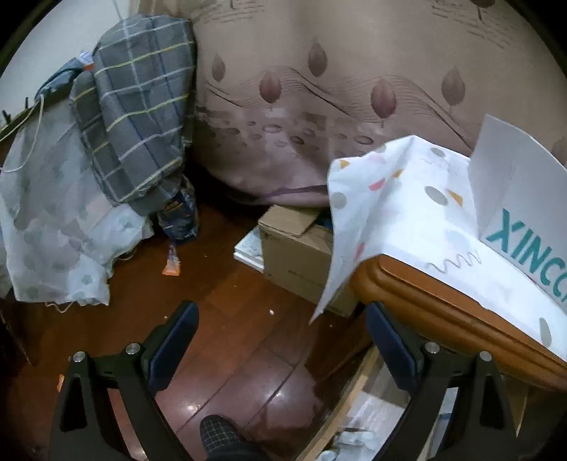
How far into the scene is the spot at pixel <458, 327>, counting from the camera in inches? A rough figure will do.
4 inches
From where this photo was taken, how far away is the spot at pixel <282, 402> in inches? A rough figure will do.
17 inches
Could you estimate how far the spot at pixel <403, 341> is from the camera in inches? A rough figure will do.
3 inches
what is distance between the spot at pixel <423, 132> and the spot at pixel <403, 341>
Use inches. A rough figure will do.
18 inches
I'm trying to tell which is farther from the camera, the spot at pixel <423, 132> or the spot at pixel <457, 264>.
The spot at pixel <423, 132>
